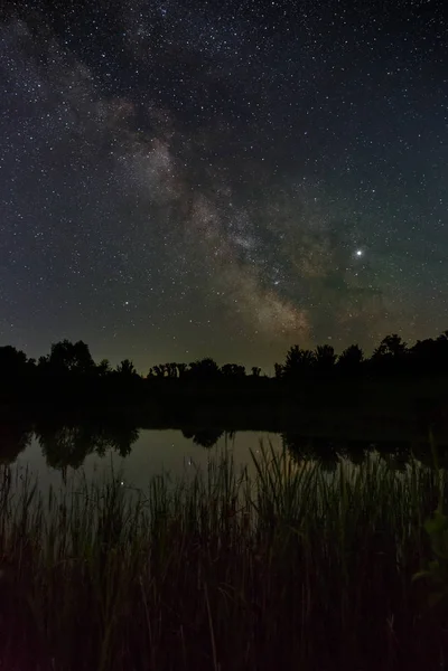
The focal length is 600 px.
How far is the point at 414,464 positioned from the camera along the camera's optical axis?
14.9ft

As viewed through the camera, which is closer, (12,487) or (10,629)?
(10,629)

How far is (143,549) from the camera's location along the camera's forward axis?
15.2 feet

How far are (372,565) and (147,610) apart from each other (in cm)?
161

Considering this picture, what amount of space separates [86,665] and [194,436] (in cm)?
1847

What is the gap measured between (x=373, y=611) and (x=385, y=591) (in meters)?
0.21

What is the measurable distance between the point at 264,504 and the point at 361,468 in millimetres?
849

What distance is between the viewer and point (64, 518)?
5.32 meters

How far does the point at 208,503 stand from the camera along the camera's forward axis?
5.34 meters

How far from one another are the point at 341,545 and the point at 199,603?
3.15 ft

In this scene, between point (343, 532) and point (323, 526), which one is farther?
point (323, 526)

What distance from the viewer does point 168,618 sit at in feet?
11.7

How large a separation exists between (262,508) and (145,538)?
3.27ft

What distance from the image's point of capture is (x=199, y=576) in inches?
150

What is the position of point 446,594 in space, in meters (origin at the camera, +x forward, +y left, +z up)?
(2.14, -0.80, -0.93)

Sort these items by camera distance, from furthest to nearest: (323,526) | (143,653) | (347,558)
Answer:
1. (323,526)
2. (347,558)
3. (143,653)

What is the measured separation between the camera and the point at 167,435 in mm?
21781

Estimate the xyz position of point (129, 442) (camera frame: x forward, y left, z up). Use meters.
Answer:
(19.50, 3.10, -3.50)

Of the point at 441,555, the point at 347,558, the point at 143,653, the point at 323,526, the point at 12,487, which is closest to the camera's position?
the point at 441,555

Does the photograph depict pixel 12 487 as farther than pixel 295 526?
Yes

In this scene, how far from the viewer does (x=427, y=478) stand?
6031 mm

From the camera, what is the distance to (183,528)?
4.68 metres

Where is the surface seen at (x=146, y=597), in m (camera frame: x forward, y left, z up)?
(3.47, 0.45, -1.53)
